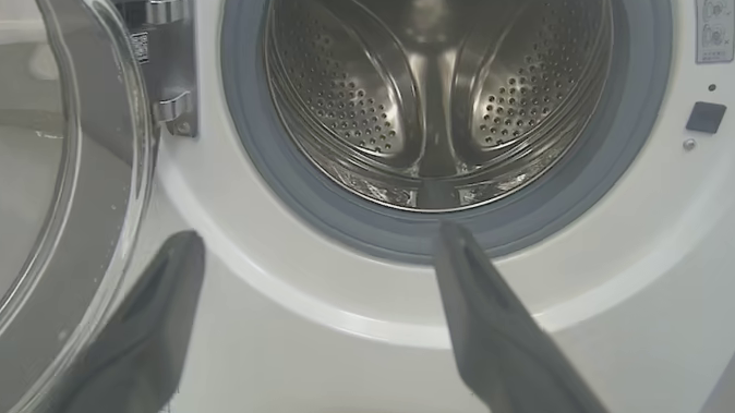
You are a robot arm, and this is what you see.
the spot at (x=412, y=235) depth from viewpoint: 474 mm
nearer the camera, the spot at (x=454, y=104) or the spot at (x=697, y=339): the spot at (x=697, y=339)
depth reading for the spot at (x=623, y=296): 455 mm
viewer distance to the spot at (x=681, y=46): 382 mm
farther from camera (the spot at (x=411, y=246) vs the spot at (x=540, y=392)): the spot at (x=411, y=246)
